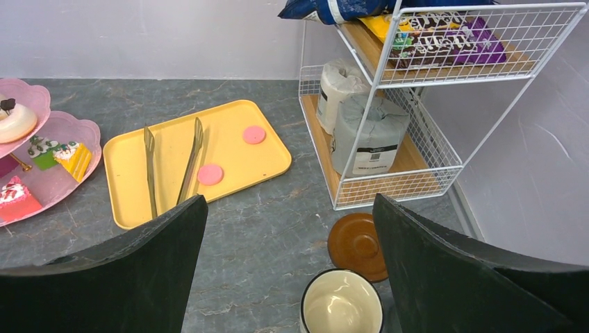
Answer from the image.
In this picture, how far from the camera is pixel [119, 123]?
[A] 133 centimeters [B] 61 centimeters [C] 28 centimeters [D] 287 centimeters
[B] 61 centimeters
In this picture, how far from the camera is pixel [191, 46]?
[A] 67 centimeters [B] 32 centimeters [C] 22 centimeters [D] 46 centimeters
[A] 67 centimeters
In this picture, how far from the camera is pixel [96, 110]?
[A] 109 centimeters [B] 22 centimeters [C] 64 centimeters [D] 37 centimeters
[C] 64 centimeters
